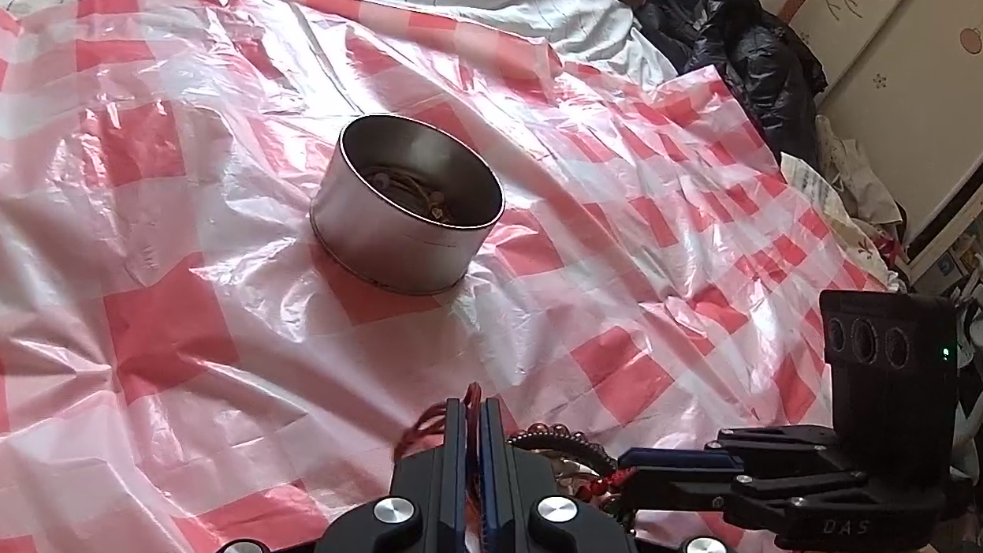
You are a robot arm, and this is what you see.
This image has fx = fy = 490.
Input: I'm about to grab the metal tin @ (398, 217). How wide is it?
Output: 86 mm
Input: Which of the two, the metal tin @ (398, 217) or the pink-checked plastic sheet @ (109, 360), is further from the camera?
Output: The metal tin
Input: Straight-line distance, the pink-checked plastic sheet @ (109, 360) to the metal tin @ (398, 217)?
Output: 145 mm
